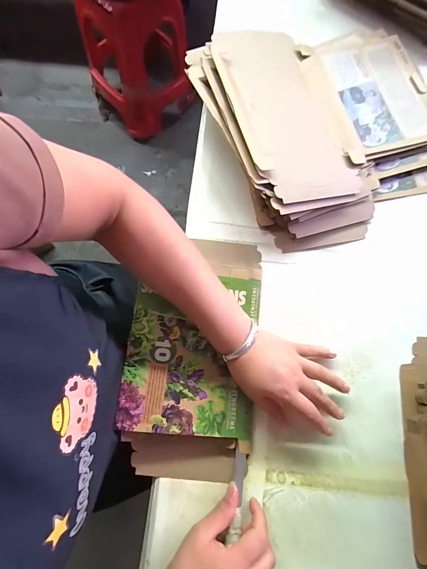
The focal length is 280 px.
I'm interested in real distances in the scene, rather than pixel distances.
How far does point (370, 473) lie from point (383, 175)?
0.427 metres

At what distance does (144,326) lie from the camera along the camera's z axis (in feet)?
1.225

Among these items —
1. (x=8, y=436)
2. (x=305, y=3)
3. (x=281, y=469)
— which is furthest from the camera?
(x=305, y=3)

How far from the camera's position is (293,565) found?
0.335 meters

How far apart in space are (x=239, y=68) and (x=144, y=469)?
0.581 m

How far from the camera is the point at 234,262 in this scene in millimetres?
419

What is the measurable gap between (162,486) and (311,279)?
0.346 m

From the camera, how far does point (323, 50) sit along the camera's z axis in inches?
19.02

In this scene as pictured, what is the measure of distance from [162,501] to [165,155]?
121.3 cm

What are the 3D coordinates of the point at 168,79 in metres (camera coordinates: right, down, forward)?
(-0.195, -0.892, 1.242)

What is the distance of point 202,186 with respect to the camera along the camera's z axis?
45.1 cm

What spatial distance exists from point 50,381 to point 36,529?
9.7 cm

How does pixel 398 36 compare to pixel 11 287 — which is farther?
pixel 398 36

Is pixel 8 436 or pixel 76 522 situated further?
pixel 76 522

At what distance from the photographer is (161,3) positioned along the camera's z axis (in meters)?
0.847

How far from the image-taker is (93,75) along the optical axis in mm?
1102

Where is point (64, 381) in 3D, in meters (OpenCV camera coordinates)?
(-0.115, 0.075, 0.215)

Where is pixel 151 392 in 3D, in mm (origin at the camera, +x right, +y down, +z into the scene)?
(-78, 136, 350)

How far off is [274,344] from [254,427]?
0.370 feet

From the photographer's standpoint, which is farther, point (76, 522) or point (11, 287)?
point (76, 522)

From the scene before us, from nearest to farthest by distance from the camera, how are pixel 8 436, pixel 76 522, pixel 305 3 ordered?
pixel 8 436 → pixel 76 522 → pixel 305 3

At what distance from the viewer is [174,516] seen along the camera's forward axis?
345 millimetres

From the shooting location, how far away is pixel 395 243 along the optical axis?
1.456 ft
